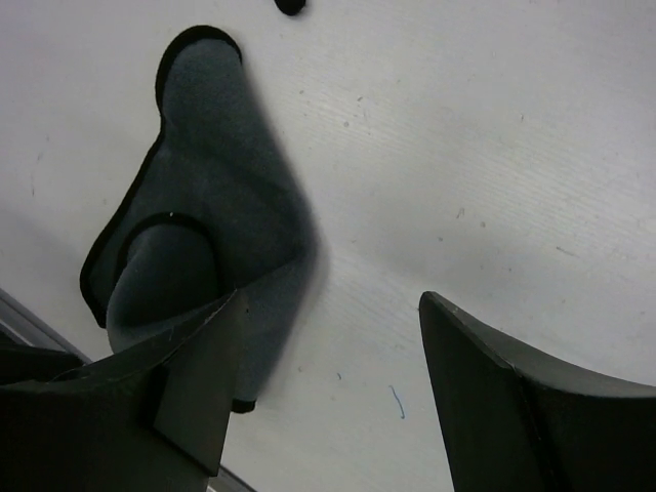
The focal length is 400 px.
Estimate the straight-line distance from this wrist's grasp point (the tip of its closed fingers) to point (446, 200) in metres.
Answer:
0.136

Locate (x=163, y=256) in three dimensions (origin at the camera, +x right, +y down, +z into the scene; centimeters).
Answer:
(-11.6, 0.3, 26.9)

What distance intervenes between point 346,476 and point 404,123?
0.253 metres

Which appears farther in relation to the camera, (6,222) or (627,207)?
(6,222)

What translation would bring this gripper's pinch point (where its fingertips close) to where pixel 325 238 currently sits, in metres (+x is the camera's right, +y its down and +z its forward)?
(-0.006, -0.028, 0.135)

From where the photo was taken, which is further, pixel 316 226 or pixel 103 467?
pixel 316 226

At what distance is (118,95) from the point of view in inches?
13.47

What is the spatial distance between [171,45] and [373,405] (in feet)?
0.966

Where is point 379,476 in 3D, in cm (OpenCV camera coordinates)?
(3.1, 15.9, 28.5)

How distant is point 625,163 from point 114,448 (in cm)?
26.1

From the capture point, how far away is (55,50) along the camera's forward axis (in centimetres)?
36.4

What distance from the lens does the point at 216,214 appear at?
0.308 meters

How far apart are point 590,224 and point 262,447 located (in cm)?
28.0

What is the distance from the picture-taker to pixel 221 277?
0.309 metres

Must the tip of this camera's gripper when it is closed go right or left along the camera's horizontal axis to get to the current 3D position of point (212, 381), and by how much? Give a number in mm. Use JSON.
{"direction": "left", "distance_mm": 32}

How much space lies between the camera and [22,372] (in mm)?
234

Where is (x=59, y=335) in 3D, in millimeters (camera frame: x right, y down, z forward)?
(-273, 82, 393)

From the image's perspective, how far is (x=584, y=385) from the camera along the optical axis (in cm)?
6.9

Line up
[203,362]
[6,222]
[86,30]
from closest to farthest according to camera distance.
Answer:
[203,362], [86,30], [6,222]

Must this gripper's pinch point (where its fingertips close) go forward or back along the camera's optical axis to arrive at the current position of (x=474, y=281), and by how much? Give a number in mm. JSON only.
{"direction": "forward", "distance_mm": 102}

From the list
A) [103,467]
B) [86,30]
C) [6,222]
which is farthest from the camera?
[6,222]

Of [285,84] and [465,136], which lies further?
[285,84]

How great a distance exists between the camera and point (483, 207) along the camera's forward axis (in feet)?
0.808

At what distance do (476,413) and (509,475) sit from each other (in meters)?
0.018

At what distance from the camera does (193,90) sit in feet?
0.950

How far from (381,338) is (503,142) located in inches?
5.78

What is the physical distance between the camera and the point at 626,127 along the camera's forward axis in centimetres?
21.7
